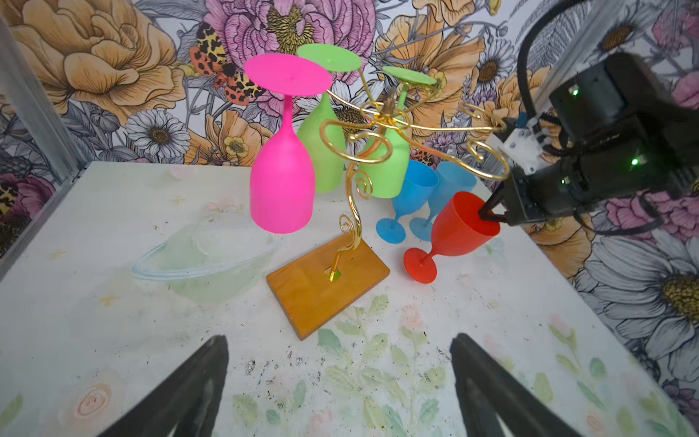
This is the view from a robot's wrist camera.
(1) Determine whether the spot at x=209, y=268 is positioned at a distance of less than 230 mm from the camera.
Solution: No.
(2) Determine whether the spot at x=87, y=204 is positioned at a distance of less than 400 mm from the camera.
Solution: No.
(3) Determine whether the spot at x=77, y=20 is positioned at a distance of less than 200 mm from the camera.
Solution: No.
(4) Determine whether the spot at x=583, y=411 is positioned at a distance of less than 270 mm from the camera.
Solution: No.
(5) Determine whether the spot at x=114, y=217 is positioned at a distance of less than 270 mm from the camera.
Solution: No.
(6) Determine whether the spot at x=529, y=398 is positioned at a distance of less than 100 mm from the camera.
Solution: Yes.
